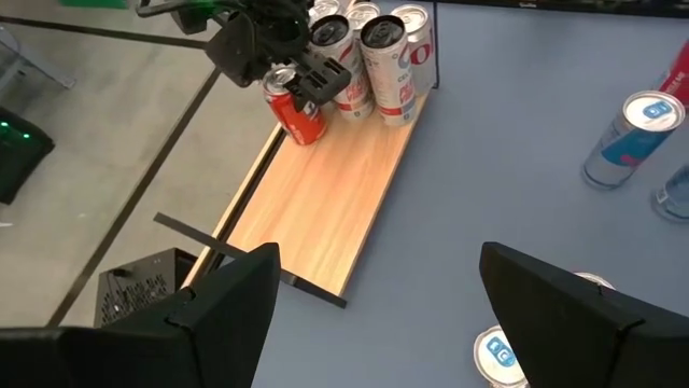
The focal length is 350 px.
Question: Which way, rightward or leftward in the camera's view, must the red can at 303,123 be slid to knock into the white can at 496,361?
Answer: rightward

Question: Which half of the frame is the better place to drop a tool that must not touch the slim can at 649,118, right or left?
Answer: left

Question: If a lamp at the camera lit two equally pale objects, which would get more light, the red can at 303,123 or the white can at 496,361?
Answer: the white can

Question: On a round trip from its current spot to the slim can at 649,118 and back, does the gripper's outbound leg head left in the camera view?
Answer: no

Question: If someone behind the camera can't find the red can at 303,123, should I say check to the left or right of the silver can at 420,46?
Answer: left

